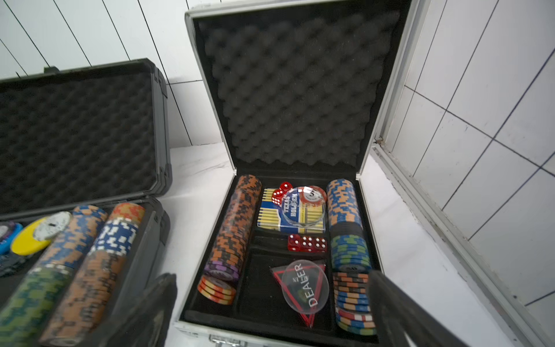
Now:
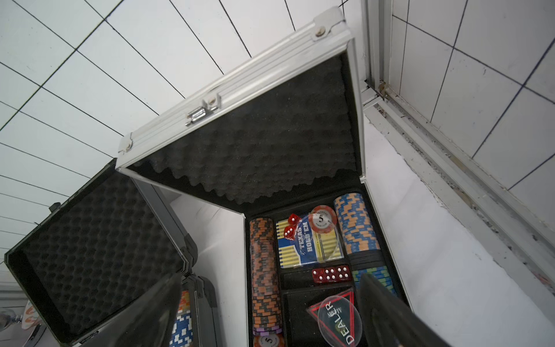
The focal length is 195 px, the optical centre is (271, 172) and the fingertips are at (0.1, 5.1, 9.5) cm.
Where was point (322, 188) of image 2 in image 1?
[320, 171]
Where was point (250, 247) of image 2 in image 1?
[232, 195]
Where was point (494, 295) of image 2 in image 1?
[455, 302]
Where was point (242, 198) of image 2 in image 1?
[244, 151]
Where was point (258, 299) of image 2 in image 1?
[226, 235]
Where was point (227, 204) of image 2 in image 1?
[229, 147]
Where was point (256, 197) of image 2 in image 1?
[256, 156]
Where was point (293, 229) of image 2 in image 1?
[283, 193]
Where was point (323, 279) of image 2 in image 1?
[299, 244]
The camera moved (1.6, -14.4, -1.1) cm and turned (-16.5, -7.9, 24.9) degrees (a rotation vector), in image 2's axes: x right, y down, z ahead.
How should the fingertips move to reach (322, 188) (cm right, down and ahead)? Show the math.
Match in image 1: (320, 171)
Lens distortion: small
Without the rotation = (320, 171) rotated by (16.5, 7.9, -24.9) degrees = (335, 84)
Shift in y = 84 - 188 = -104 px
Pixels from centre = 84 - 172 = -88 px
Depth = (focal length * move down - pixels from centre * move ahead) / shift = (195 * (-14.4) - (-88) * (-1.1)) / (-104) = (-2808 - 96.8) / (-104) = -2904.8 / (-104) = 27.9 cm
Right of the camera = (x - centre x) * depth / focal length = (322 - 271) * 27.9 / 195 = 7.3 cm
Down from the camera = (y - centre y) * depth / focal length = (188 - 172) * 27.9 / 195 = 2.3 cm
From the fingertips = (right, down, depth) - fingertips = (7.3, 2.3, 27.9) - (0.1, 5.1, 9.5) = (7.2, -2.8, 18.4) cm
Between the fingers? no
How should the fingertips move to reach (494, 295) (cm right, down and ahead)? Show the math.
Match in image 1: (455, 302)
Lens distortion: small
Without the rotation = (455, 302) rotated by (16.5, 7.9, -24.9) degrees = (523, 152)
Shift in y = 152 - 295 = -143 px
Pixels from centre = 152 - 172 = -20 px
Depth = (focal length * move down - pixels from centre * move ahead) / shift = (195 * (-14.4) - (-20) * (-1.1)) / (-143) = (-2808 - 22) / (-143) = -2830 / (-143) = 19.8 cm
Right of the camera ~ 22.7 cm
Down from the camera ~ 11.7 cm
From the fingertips = (right, down, depth) - fingertips = (22.7, 11.7, 19.8) - (0.1, 5.1, 9.5) = (22.6, 6.6, 10.3) cm
Between the fingers? no
